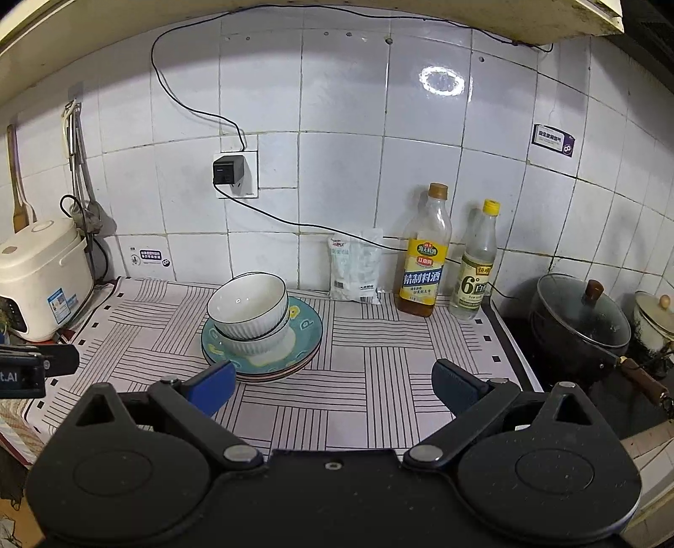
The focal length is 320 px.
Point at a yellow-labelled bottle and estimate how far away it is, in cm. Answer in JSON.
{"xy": [429, 231], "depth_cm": 54.1}
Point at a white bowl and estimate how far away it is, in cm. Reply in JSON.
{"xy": [247, 309], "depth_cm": 50.2}
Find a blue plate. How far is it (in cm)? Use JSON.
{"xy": [305, 331], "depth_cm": 54.3}
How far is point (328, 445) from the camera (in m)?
0.40
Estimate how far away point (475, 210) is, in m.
0.57
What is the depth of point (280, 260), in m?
0.66
